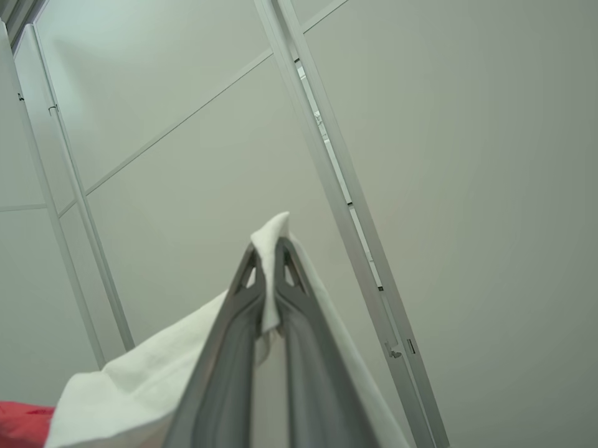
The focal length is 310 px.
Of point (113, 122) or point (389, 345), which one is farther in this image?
point (113, 122)

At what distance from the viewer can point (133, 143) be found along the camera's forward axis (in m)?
0.95

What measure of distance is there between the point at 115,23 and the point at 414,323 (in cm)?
122.5

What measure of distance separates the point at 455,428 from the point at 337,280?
1.305 feet

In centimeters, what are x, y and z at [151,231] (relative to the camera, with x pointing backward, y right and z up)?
(-97.5, -49.5, -2.8)

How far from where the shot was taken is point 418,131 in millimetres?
658

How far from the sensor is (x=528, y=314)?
0.61m

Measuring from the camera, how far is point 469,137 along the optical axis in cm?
62.4

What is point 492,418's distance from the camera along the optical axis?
66.2 cm

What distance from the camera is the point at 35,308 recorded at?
2.759 ft

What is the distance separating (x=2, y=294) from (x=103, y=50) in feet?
2.77

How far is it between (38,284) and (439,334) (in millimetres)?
1133

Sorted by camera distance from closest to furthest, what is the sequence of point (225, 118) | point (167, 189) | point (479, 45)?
point (479, 45) → point (225, 118) → point (167, 189)

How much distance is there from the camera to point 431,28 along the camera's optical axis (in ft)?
2.06

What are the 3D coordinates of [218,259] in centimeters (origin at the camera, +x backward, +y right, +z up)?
(-87.5, -23.4, -10.6)

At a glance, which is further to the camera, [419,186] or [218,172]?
[218,172]

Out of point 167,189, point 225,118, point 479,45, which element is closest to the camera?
point 479,45

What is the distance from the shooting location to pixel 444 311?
676 mm

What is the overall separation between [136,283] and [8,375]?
43.4cm

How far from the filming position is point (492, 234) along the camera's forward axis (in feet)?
2.05

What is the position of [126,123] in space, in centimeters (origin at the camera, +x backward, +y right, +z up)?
(-94.8, -57.1, 33.4)

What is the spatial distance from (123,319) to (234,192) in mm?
719

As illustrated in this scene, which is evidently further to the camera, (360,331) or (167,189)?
(167,189)
